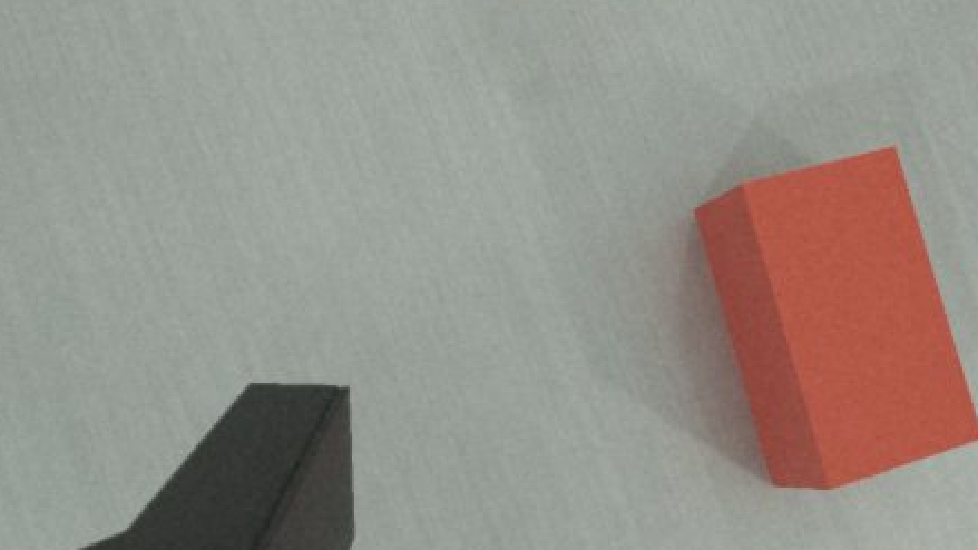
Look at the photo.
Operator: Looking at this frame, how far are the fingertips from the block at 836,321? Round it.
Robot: Approx. 9 cm
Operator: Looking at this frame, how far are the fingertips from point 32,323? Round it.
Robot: Approx. 13 cm
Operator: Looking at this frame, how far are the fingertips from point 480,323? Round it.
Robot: Approx. 10 cm
